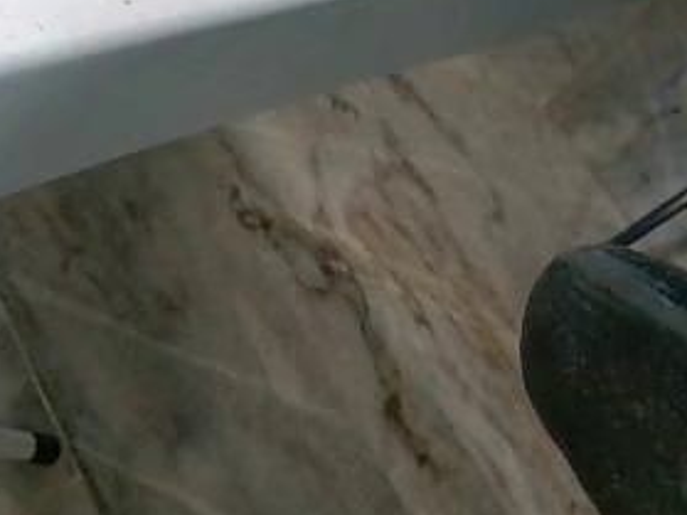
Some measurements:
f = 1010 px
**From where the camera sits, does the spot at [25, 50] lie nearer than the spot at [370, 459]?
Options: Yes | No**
Yes

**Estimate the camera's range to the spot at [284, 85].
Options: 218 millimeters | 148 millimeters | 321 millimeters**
218 millimeters

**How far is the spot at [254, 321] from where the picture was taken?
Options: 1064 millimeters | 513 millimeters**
1064 millimeters

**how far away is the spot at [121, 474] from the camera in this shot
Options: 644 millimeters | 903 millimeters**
903 millimeters

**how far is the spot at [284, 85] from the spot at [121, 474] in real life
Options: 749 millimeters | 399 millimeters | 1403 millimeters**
749 millimeters

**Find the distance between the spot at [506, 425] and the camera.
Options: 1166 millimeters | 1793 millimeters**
1166 millimeters

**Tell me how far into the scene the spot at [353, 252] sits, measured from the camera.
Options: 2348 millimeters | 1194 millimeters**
1194 millimeters

